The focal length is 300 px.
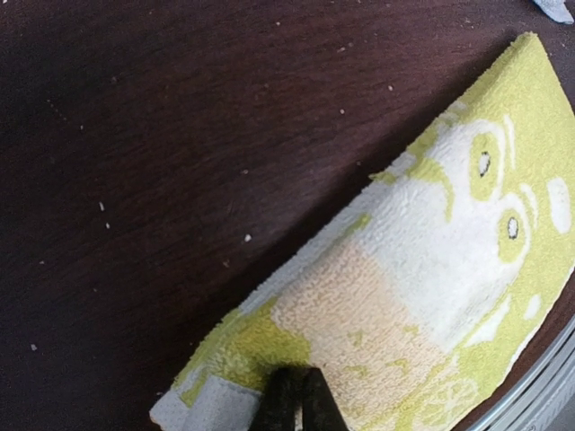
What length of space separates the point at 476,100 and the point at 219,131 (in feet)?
0.309

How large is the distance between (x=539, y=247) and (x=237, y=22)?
0.532ft

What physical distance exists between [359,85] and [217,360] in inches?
3.78

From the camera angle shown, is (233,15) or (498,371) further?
(498,371)

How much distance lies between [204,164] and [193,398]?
6.7 centimetres

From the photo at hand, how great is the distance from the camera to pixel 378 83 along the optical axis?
95 mm

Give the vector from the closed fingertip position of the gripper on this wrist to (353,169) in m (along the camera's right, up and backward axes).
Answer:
(0.018, 0.071, -0.003)

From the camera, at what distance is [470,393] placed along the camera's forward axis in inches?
4.37

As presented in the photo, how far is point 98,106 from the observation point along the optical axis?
71 millimetres

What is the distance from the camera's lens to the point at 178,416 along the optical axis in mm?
73

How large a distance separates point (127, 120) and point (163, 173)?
0.020 m

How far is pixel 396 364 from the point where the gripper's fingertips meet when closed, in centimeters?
3.5

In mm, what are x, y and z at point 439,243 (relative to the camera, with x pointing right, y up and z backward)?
(48, -6, -93)

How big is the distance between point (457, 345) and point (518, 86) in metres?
0.116

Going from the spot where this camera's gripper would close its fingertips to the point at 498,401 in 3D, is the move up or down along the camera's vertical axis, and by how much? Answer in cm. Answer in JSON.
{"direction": "down", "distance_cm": 6.5}

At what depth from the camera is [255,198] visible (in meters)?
0.088

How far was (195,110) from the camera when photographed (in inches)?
3.15

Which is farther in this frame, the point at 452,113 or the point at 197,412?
the point at 452,113

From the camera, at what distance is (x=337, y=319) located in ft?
0.280

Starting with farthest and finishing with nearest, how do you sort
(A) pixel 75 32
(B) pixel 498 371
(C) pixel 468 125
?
1. (B) pixel 498 371
2. (C) pixel 468 125
3. (A) pixel 75 32

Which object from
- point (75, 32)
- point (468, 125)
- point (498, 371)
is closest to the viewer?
point (75, 32)

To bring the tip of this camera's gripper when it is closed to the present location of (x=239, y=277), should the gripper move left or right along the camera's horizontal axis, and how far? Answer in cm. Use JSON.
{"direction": "left", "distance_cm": 1.8}

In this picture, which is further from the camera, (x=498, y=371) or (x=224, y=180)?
(x=498, y=371)

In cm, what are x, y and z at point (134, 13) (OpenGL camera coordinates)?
(-5.1, 6.7, -7.0)

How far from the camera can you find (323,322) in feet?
0.276

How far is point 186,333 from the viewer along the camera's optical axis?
0.283 feet

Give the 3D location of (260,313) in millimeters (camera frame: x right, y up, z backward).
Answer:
(-9, -24, -79)
